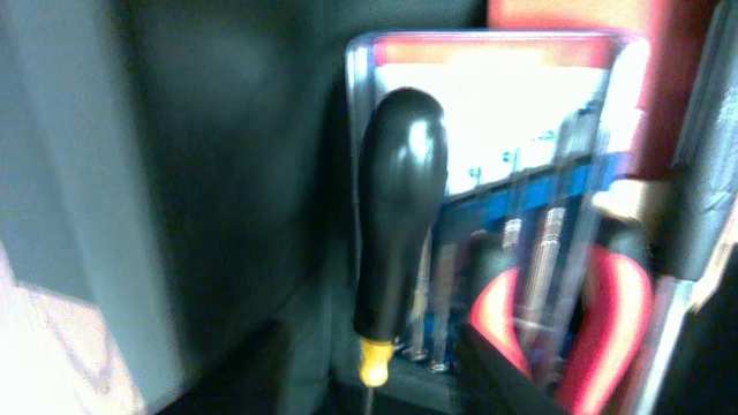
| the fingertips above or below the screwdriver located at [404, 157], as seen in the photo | below |
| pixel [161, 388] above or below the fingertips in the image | below |
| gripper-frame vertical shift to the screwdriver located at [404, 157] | up by 4.1 centimeters |
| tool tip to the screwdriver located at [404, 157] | 4.8 centimeters |
